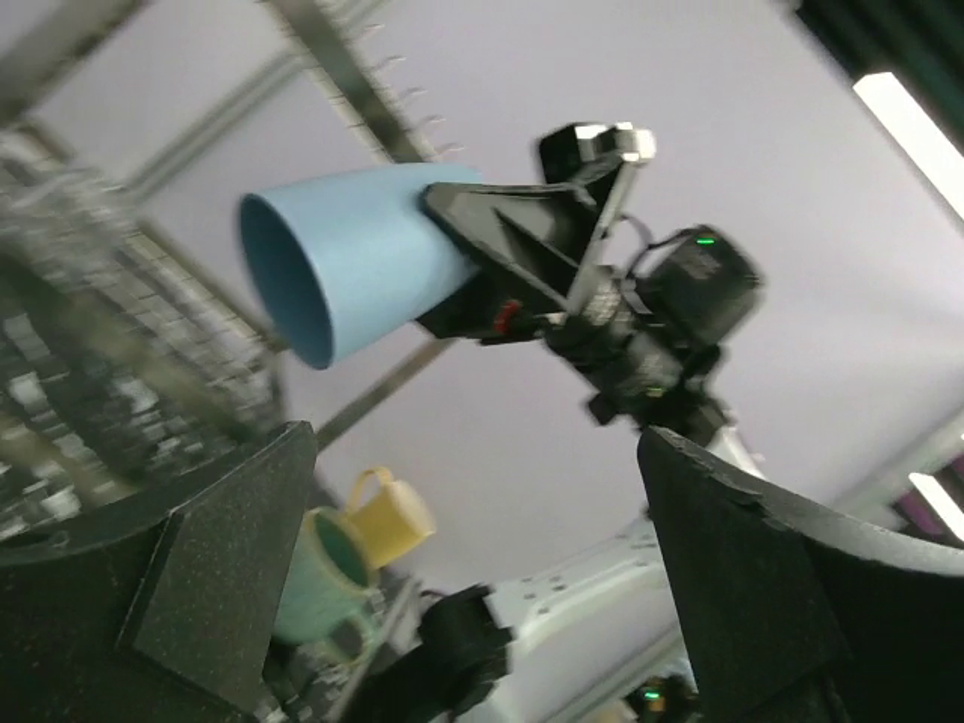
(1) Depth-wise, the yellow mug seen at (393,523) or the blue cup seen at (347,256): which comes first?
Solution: the blue cup
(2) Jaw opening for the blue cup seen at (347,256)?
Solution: about 9.1 centimeters
